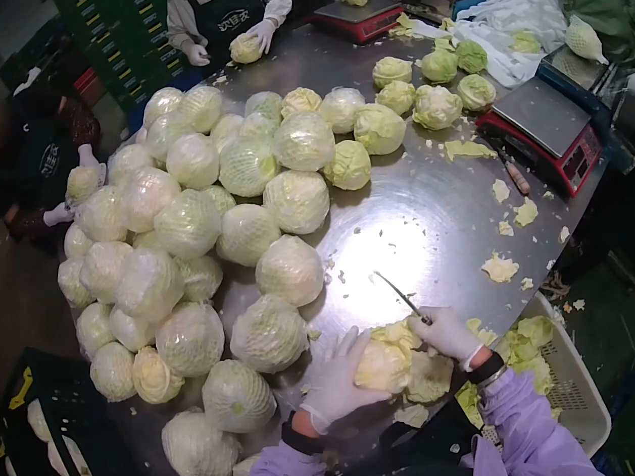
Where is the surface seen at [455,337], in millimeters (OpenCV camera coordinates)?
(195, 142, 397)

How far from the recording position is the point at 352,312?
59.1 centimetres

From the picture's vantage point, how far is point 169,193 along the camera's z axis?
0.581 metres

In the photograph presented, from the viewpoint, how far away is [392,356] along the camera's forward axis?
439 mm

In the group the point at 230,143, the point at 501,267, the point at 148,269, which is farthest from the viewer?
the point at 230,143

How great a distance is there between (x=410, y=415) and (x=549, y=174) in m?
0.657

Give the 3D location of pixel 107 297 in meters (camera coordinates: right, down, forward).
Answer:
(-0.443, 0.111, 0.530)

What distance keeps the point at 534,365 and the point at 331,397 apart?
0.760 m

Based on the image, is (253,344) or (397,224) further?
(397,224)

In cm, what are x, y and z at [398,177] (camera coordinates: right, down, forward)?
(18.6, -14.4, 70.1)

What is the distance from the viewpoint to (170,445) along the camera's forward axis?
1.357ft

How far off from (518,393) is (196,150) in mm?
717

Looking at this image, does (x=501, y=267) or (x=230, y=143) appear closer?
(x=501, y=267)

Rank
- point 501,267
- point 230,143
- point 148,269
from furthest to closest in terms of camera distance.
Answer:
point 230,143 > point 501,267 > point 148,269

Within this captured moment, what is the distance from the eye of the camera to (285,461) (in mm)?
323

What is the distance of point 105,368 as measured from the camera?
1.669 feet

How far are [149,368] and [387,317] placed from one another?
0.484 metres

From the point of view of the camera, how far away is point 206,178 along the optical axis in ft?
2.104

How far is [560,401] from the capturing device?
706mm

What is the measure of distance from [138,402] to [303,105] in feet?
2.752

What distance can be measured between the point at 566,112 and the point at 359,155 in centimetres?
62.4

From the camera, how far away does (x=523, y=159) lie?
0.668 meters
